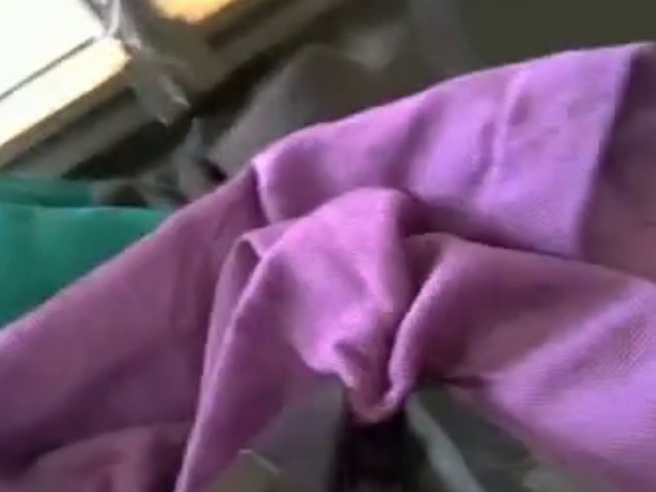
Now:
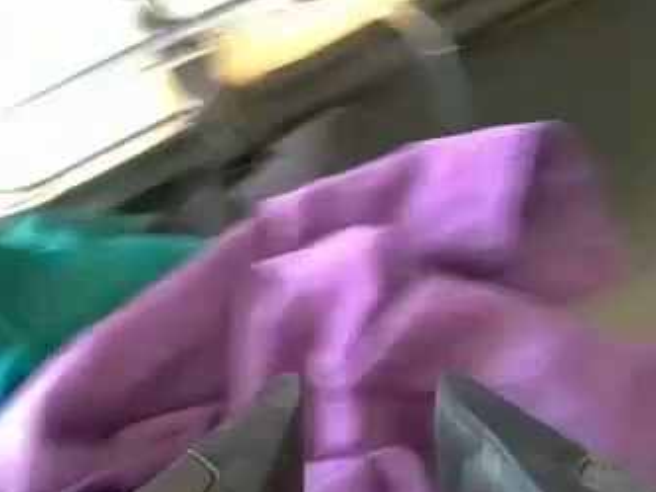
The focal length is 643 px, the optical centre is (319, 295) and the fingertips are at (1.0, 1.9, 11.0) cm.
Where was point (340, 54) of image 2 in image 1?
out of view
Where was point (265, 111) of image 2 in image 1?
[217, 50]
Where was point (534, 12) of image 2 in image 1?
out of view
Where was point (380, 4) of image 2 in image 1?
out of view
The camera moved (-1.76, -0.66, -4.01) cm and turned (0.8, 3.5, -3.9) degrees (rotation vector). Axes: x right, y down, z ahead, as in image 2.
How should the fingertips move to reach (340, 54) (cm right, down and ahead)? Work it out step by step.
In image 1: out of view, so can't triangulate
Depth by eye ≈ 23.8 cm
Right of the camera = (x − centre x) × depth ÷ focal length = (340 − 319) × 23.8 ÷ 643 = 0.8 cm
Down from the camera = (y − centre y) × depth ÷ focal length = (54 − 295) × 23.8 ÷ 643 = -8.9 cm
From the fingertips = (right, down, depth) − fingertips = (0.8, -8.9, 23.8) − (1.0, 1.9, 11.0) = (-0.2, -10.8, 12.8) cm
Would the fingertips close on that exact spot? no
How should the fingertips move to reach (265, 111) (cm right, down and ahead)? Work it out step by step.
In image 1: (217, 50)
Lens distortion: small
With the camera's turn undone = (217, 50) rotated by (-0.8, -3.5, 3.9) degrees = (194, 50)
Parallax in x = 194 − 265 = -71 px
Pixels from centre = 194 − 319 = -125 px
Depth = (focal length × move right − pixels from centre × move ahead) ÷ parallax = (643 × (-1.76) − (-125) × (-4.01)) ÷ (-71) = (-1131.68 − 501.25) ÷ (-71) = -1632.93 ÷ (-71) = 23.0 cm
Right of the camera = (x − centre x) × depth ÷ focal length = (265 − 319) × 23.0 ÷ 643 = -1.9 cm
Down from the camera = (y − centre y) × depth ÷ focal length = (111 − 295) × 23.0 ÷ 643 = -6.6 cm
From the fingertips = (right, down, depth) − fingertips = (-1.9, -6.6, 23.0) − (1.0, 1.9, 11.0) = (-2.9, -8.5, 12.0) cm
Would the fingertips close on that exact spot? no
